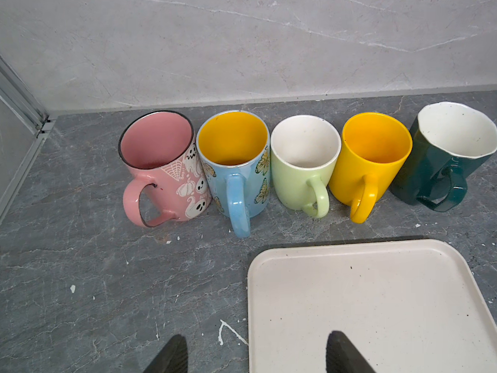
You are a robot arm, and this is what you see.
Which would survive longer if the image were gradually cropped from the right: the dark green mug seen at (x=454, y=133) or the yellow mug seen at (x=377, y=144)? The yellow mug
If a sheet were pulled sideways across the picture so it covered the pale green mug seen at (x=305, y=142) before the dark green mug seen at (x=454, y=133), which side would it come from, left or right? Left
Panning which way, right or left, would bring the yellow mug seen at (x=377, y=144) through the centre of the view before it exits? Right
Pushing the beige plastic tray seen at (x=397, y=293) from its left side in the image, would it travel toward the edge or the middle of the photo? The edge
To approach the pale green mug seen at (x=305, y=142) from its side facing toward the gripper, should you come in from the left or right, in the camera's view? Left
